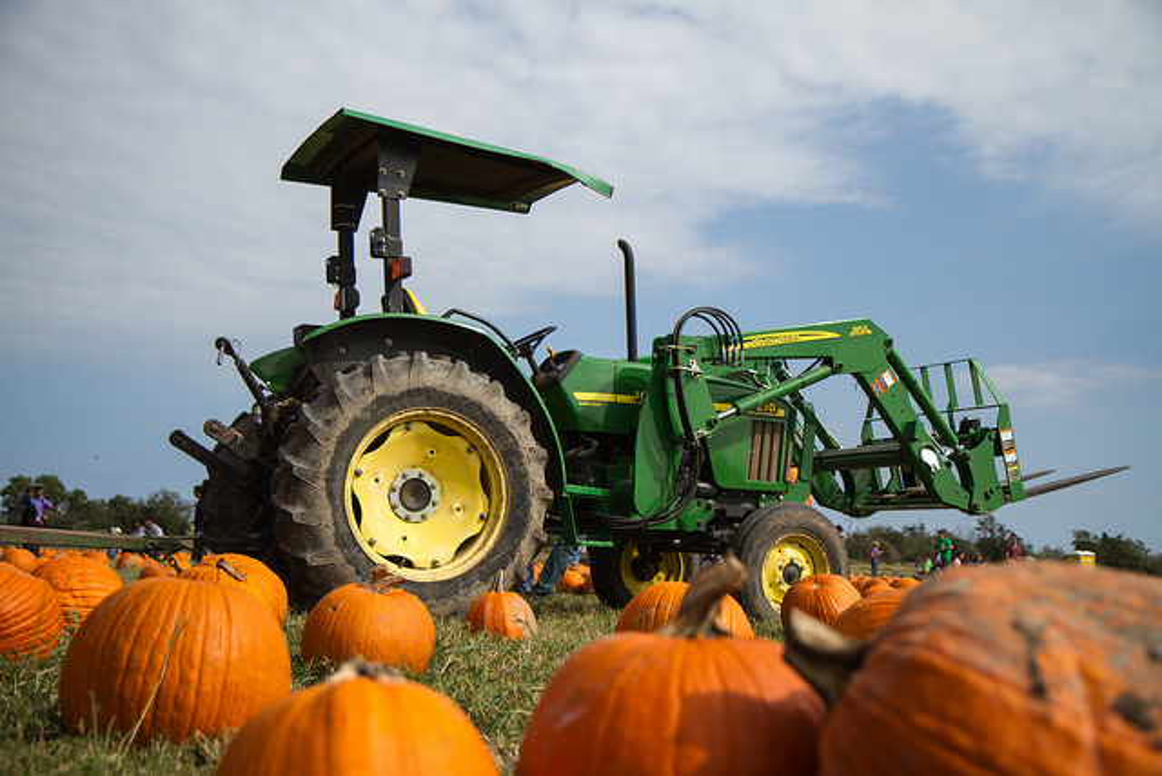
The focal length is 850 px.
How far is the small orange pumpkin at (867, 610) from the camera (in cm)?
256.4
